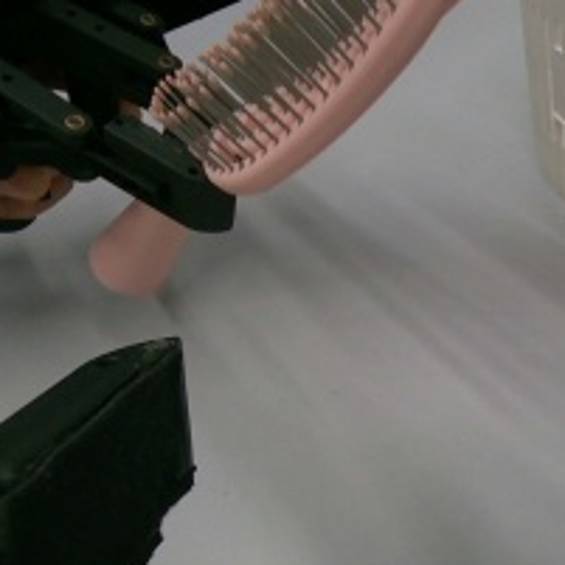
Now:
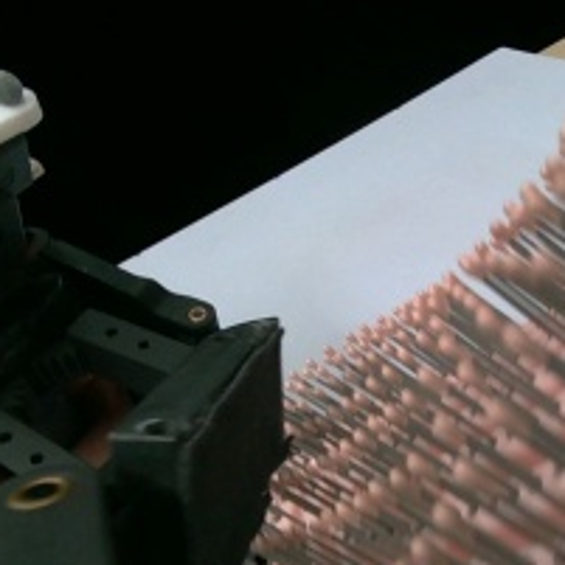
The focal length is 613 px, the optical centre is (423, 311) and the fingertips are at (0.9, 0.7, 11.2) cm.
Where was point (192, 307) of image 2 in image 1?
[143, 13]
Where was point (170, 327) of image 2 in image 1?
[124, 23]
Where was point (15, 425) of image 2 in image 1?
out of view
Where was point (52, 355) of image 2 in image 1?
[16, 21]
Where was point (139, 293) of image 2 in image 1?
out of view
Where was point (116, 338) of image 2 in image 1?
[75, 18]
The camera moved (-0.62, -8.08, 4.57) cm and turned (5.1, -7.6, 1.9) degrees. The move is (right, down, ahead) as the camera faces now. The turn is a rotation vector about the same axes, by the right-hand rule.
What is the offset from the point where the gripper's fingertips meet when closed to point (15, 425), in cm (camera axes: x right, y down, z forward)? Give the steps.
In image 1: out of view, so can't triangulate
Depth ≈ 14.5 cm
Right of the camera = (x - centre x) × depth / focal length = (15 - 423) × 14.5 / 613 = -9.7 cm
Down from the camera = (y - centre y) × depth / focal length = (425 - 311) × 14.5 / 613 = 2.7 cm
Offset = (right, down, depth) - fingertips = (-9.7, 2.7, 14.5) - (0.9, 0.7, 11.2) = (-10.6, 2.0, 3.3) cm
Would closing now pinch that exact spot? no
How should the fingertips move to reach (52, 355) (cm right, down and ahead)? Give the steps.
In image 1: (16, 21)
Lens distortion: small
Corrected for the turn = (16, 21) rotated by (-5.1, 7.6, -1.9) degrees = (128, 114)
Shift in y = 114 - 355 = -241 px
Pixels from centre = 114 - 311 = -197 px
Depth = (focal length × move down - pixels from centre × move ahead) / shift = (613 × (-8.08) - (-197) × 4.57) / (-241) = (-4953.04 - (-900.29)) / (-241) = -4052.75 / (-241) = 16.8 cm
Right of the camera = (x - centre x) × depth / focal length = (52 - 423) × 16.8 / 613 = -10.2 cm
Down from the camera = (y - centre y) × depth / focal length = (355 - 311) × 16.8 / 613 = 1.2 cm
Offset = (right, down, depth) - fingertips = (-10.2, 1.2, 16.8) - (0.9, 0.7, 11.2) = (-11.1, 0.5, 5.6) cm
Would closing now pinch that exact spot? no
